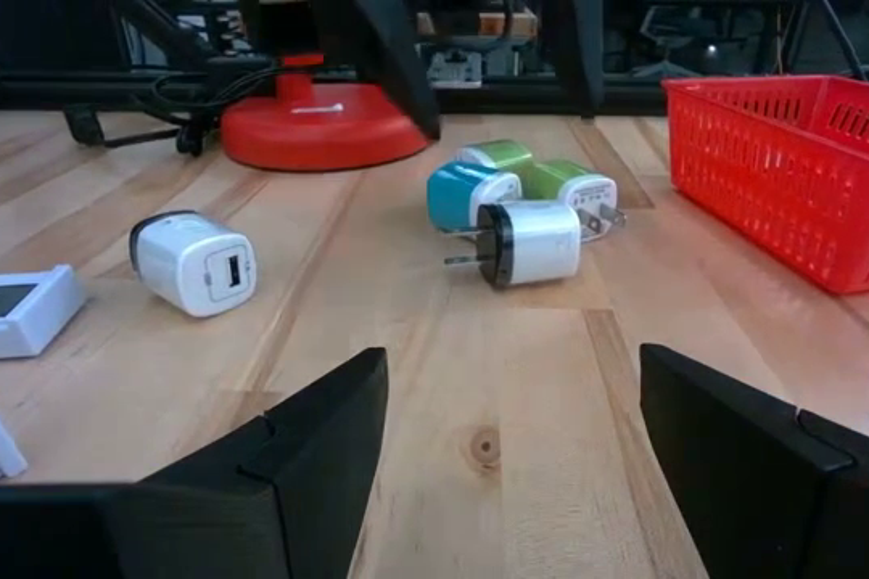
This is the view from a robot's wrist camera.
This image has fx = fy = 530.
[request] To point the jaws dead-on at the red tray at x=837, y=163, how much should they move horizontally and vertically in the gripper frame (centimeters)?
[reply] It's 11.8 centimeters to the right and 3.1 centimeters up.
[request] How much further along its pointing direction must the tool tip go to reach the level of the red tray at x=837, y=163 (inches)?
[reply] Around 3.6 inches forward.
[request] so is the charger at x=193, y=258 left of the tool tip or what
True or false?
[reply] true
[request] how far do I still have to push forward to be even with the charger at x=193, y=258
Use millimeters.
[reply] Still 72 millimeters.
